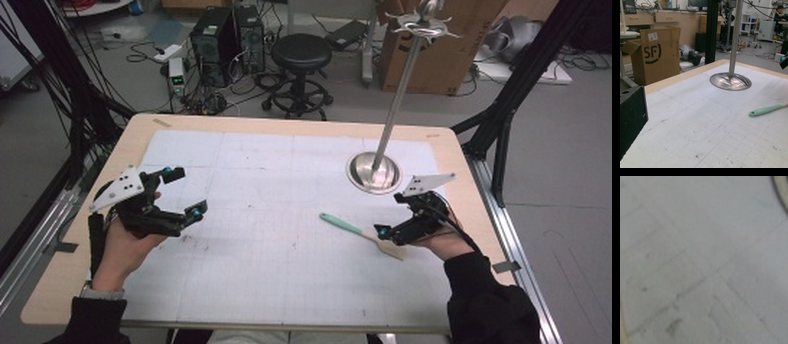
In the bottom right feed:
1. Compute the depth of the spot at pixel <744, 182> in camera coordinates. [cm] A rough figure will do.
Relative to the camera, the spot at pixel <744, 182> sits at a depth of 22cm.
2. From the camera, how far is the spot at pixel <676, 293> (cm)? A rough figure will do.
Along the camera's viewing axis, the spot at pixel <676, 293> is 18cm out.
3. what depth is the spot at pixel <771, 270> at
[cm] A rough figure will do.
In camera coordinates, the spot at pixel <771, 270> has a depth of 20cm.
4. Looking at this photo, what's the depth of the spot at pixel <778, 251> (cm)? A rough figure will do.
Seen from the camera, the spot at pixel <778, 251> lies at a depth of 21cm.
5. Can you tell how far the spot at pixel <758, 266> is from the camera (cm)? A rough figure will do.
Relative to the camera, the spot at pixel <758, 266> sits at a depth of 20cm.
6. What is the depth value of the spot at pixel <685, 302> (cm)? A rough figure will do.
From where the picture was taken, the spot at pixel <685, 302> is about 18cm away.
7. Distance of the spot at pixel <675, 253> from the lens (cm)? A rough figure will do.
The spot at pixel <675, 253> has a depth from the camera of 19cm.
